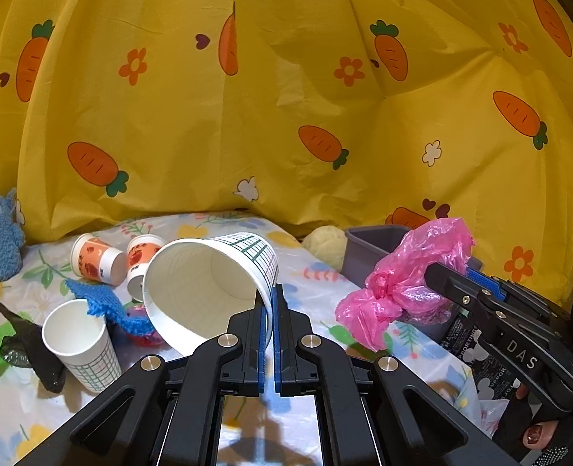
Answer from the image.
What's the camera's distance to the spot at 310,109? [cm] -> 57.1
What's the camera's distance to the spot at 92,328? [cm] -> 15.9
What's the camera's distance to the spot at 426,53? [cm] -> 39.5
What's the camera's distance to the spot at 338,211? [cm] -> 72.9
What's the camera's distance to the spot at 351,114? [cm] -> 60.7
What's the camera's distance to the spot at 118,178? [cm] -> 44.1
